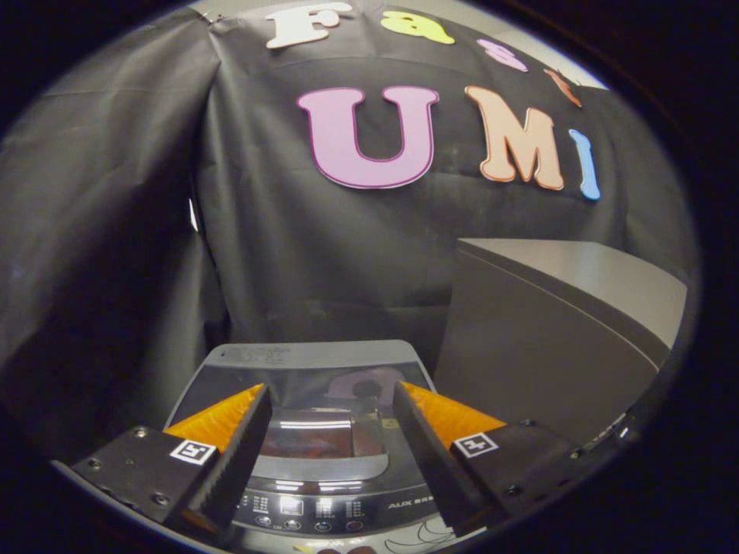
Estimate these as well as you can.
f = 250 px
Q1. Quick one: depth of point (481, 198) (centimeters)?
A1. approximately 41.4 centimeters

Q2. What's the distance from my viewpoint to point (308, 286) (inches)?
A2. approximately 15.5 inches

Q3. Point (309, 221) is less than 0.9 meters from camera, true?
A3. yep

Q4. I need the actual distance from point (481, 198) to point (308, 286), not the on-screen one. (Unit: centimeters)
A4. approximately 35.8 centimeters

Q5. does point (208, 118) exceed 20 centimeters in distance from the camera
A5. yep

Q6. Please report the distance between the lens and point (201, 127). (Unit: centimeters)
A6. approximately 26.4 centimeters

